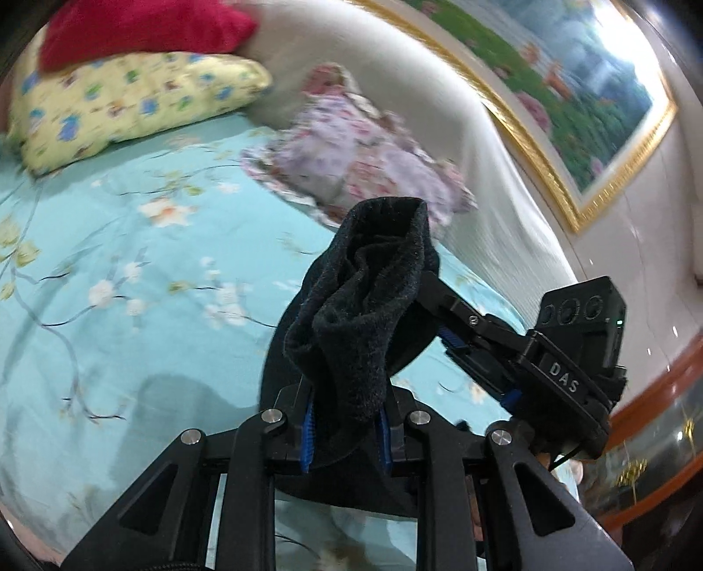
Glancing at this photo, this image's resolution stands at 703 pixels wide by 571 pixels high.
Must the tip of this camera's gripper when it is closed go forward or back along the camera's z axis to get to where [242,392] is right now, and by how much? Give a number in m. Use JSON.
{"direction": "forward", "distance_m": 0.080}

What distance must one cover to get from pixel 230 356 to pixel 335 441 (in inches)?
6.30

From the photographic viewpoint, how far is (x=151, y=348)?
174mm

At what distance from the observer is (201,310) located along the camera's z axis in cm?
22.7

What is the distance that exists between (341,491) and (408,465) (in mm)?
185

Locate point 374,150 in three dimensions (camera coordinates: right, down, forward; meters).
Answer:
(0.054, -0.265, 0.450)

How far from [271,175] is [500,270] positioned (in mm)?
674

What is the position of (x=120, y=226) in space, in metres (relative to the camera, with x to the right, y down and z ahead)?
(-0.229, -0.069, 0.199)

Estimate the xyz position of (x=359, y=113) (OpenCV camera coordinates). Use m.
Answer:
(0.027, -0.344, 0.434)

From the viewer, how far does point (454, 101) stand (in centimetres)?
43.7

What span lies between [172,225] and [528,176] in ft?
3.173

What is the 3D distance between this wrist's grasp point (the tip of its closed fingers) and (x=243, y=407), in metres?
0.126

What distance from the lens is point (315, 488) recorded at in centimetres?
18.5

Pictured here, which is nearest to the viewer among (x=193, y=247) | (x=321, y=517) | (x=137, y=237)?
(x=321, y=517)

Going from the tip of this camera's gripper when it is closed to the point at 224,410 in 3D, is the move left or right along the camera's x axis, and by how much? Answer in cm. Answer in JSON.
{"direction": "left", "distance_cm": 9.8}

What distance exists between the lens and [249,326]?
25.6 centimetres

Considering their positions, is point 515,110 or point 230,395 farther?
point 515,110

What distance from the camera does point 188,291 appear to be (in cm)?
22.8

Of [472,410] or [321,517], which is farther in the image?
[472,410]

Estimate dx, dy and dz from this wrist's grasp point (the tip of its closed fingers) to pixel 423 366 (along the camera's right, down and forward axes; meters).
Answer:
(0.126, 0.081, 0.278)

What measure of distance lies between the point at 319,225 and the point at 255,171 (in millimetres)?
152

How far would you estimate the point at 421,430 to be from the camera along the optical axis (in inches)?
2.77

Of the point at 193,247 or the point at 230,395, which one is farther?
the point at 193,247

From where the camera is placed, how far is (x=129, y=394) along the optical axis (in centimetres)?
14.1

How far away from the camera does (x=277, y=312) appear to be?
289 millimetres

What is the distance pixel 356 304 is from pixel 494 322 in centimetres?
9.1

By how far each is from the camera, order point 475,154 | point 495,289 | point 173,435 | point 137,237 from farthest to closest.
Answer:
point 495,289
point 475,154
point 137,237
point 173,435
